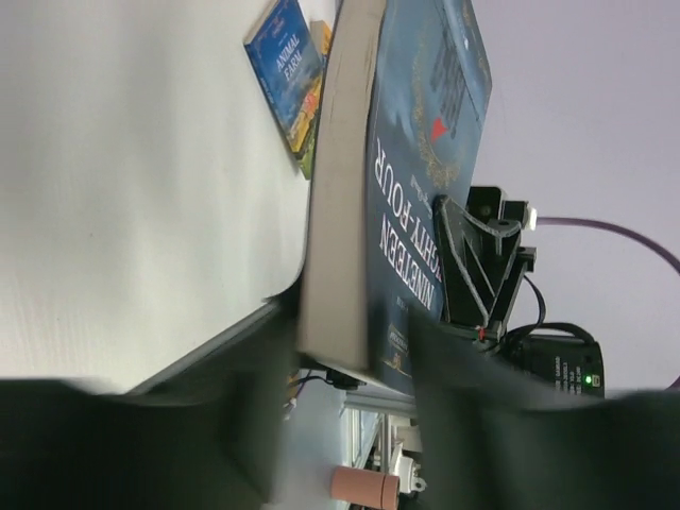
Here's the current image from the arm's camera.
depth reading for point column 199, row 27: 15.0 inches.
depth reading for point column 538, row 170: 29.5 inches.
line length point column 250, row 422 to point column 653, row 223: 33.2 inches.
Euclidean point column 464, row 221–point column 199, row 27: 12.4 inches.
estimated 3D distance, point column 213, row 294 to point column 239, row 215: 3.8 inches.
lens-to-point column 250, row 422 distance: 3.6 inches.
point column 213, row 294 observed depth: 16.9 inches.
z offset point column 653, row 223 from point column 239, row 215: 9.6 inches.
